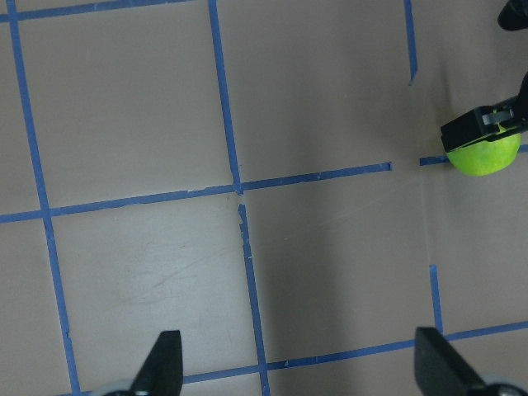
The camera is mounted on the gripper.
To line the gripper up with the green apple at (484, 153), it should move 9.0 inches right and 3.1 inches up.
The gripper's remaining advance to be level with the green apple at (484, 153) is 11.0 inches.
